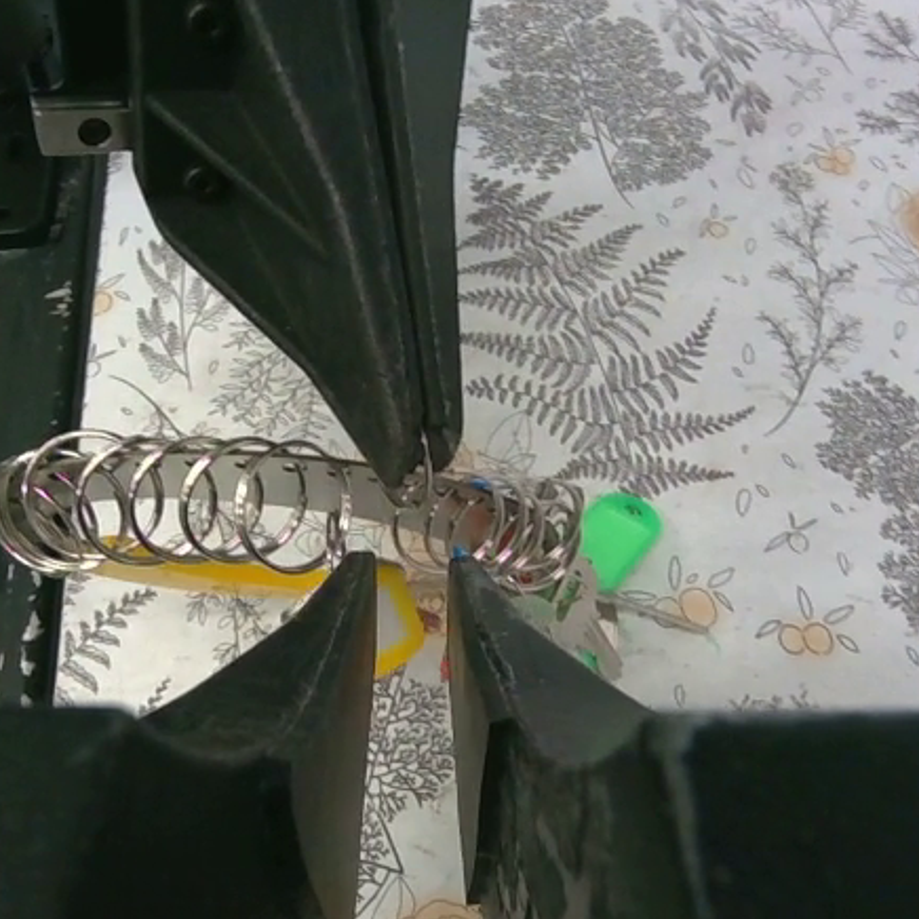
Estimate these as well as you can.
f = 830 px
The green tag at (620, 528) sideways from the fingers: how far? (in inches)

right 2.5 in

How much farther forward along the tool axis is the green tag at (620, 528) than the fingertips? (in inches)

2.7 in

